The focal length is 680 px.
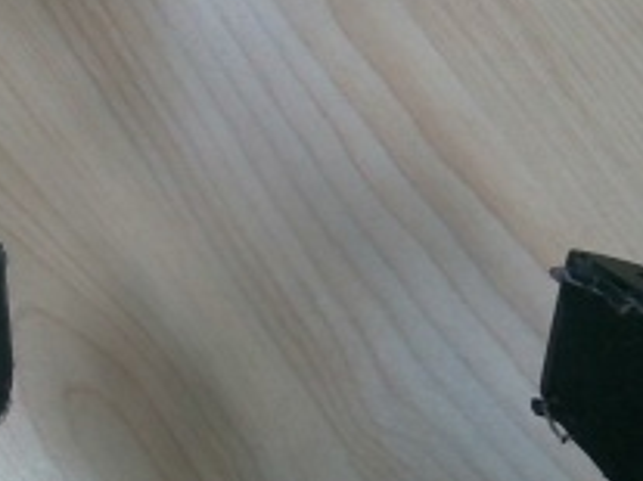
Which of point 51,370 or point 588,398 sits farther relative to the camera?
point 51,370

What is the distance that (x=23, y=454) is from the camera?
0.468 ft

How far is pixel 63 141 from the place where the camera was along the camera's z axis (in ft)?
0.528

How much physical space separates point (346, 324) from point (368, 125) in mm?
54

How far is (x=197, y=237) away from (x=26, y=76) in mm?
60

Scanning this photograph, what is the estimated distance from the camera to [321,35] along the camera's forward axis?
18.8 centimetres

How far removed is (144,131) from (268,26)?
46 mm

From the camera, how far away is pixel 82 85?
6.50 inches

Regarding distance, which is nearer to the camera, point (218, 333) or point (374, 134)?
point (218, 333)

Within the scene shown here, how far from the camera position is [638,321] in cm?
8.6

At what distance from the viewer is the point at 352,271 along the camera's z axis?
0.576 feet

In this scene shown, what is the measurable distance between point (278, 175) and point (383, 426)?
6.8 cm

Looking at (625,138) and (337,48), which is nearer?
(337,48)

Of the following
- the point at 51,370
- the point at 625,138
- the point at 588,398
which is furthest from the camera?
the point at 625,138

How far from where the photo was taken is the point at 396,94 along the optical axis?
0.625 ft

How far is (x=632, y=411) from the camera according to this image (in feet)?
0.287

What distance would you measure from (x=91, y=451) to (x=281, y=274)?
6.2 centimetres

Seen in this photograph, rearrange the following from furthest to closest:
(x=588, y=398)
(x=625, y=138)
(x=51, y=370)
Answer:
1. (x=625, y=138)
2. (x=51, y=370)
3. (x=588, y=398)

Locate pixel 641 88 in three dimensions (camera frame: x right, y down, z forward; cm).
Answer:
(9.1, -4.4, 21.4)

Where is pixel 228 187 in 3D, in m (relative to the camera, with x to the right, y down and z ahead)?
(-0.024, -0.013, 0.171)

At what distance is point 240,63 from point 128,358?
0.082m

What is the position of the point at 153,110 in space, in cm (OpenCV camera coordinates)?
(-4.3, -3.4, 16.9)

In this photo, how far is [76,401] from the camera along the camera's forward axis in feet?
0.488
